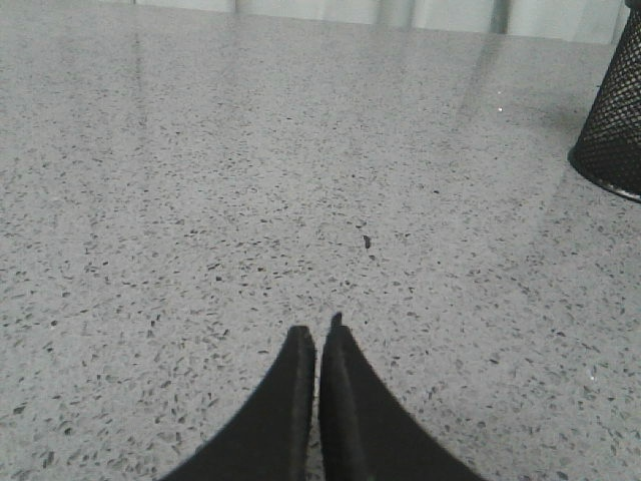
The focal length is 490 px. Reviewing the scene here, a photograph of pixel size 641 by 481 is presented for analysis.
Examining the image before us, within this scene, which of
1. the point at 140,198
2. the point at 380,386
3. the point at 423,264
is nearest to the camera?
the point at 380,386

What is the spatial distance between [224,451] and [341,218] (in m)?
0.174

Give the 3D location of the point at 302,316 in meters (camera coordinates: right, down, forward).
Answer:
(-0.007, 0.035, 0.182)

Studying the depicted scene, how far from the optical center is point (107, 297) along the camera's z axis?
0.593 feet

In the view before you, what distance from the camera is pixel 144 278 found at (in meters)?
0.190

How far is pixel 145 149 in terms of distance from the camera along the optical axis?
274 millimetres

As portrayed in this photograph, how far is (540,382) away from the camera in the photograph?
0.167 m

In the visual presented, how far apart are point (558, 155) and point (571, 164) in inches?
0.48

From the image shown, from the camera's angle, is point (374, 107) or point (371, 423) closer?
point (371, 423)

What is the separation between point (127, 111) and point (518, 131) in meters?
0.260

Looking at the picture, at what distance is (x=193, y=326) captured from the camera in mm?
173

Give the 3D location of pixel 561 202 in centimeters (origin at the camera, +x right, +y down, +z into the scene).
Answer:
(12.9, -1.0, 26.8)

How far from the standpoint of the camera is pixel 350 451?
68 millimetres

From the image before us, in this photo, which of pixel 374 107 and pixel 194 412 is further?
pixel 374 107

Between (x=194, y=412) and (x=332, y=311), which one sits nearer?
(x=194, y=412)

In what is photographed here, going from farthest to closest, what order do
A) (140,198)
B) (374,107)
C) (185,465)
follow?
(374,107)
(140,198)
(185,465)

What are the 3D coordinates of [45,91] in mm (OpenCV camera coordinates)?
(-180, -84, 325)

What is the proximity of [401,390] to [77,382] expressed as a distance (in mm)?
100

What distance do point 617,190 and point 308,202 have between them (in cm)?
17.5

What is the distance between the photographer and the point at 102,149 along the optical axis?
269 millimetres

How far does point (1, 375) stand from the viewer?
15.1 cm

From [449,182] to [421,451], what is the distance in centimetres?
22.1

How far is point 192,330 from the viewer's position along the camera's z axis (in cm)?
17.2
